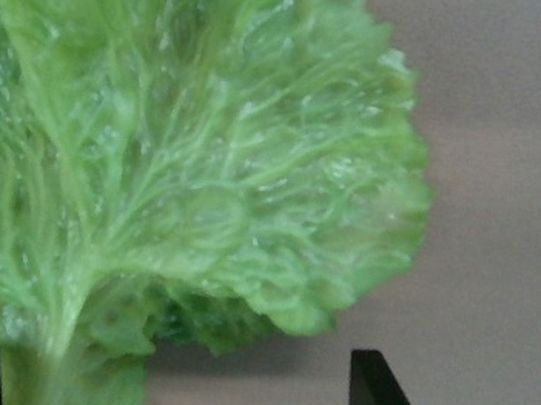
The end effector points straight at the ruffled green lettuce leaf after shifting zero centimetres left and six centimetres up.
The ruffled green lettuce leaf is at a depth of thirteen centimetres.
